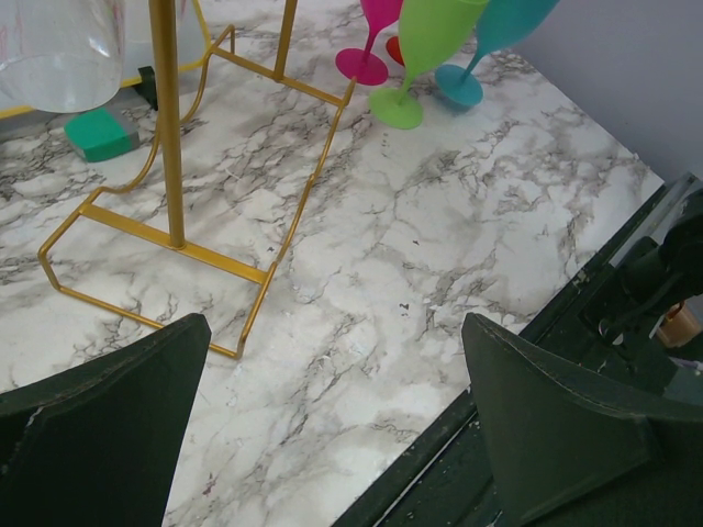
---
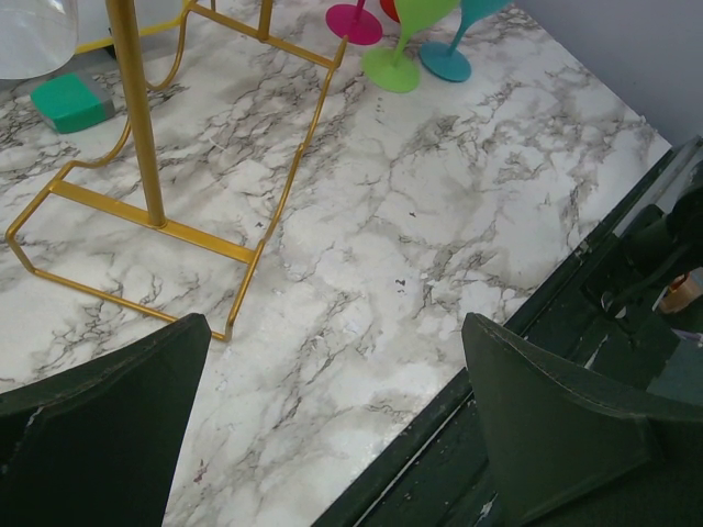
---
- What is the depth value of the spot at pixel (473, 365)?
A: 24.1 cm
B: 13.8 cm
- B
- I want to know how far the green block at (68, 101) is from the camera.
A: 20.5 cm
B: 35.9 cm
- B
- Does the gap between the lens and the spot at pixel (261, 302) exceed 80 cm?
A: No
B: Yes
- A
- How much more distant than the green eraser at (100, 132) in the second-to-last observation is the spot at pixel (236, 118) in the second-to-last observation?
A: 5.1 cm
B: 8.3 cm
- B
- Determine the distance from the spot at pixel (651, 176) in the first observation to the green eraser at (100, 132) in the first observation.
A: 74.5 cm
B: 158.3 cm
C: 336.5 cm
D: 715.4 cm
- A
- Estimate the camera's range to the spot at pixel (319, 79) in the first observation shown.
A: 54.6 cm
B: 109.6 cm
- A
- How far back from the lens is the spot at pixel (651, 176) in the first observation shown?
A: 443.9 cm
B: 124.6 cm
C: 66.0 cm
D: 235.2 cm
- C
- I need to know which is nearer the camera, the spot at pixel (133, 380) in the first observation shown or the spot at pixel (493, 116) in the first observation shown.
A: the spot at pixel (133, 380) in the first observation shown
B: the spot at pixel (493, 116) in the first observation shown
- A
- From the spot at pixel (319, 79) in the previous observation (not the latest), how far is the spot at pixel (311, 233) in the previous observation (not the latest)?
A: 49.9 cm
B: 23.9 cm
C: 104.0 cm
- B
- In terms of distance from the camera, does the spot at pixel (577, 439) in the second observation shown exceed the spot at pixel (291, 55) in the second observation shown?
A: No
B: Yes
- A
